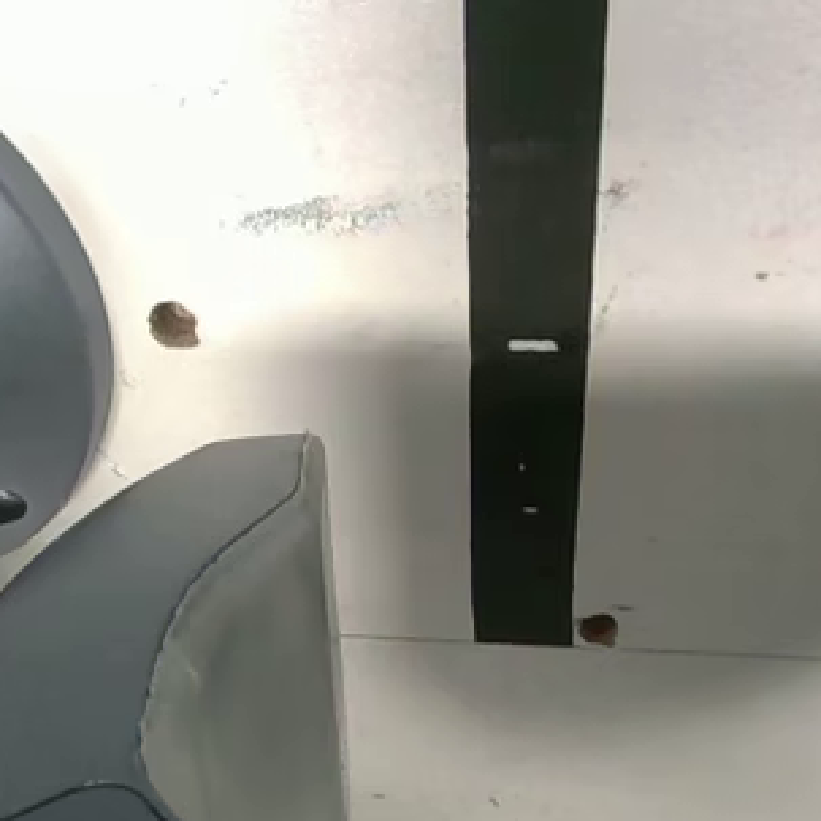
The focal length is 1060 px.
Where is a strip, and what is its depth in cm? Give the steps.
Position in the image: (532, 272)
Endpoints: (470, 269), (592, 269)
Size in pixels = 592 − 470 = 122 px
Actual size ≈ 2.0 cm
Distance = focal length × actual size / size in pixels = 1060 × 2.0 / 122 = 17.4 cm
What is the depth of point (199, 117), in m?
0.166
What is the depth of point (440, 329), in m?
0.181
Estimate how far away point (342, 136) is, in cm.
16.4
